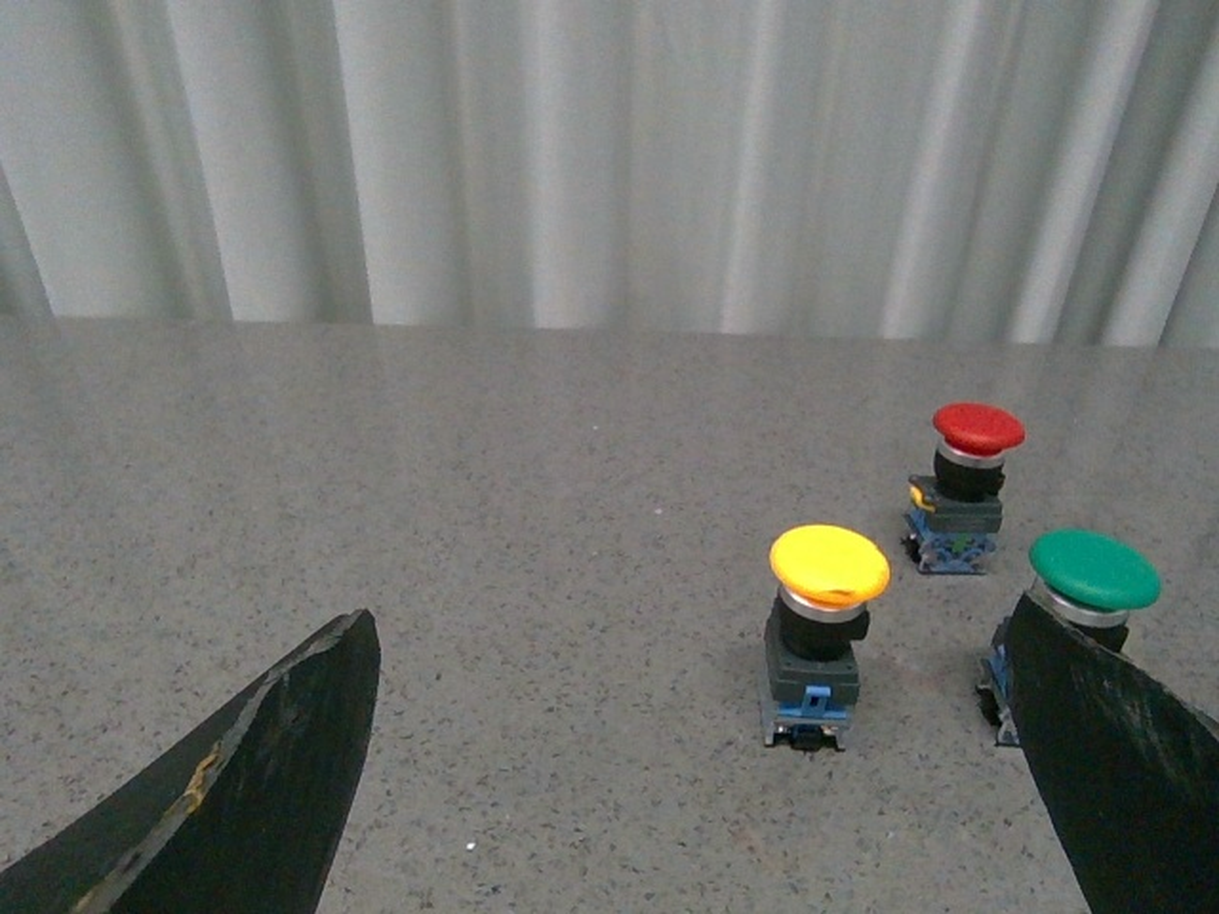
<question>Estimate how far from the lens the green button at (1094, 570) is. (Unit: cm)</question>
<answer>24.3 centimeters</answer>
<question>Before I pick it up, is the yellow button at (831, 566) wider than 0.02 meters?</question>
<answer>yes</answer>
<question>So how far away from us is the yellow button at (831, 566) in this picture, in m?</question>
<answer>0.246 meters</answer>
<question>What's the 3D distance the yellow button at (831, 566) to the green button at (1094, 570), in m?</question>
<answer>0.084 meters</answer>
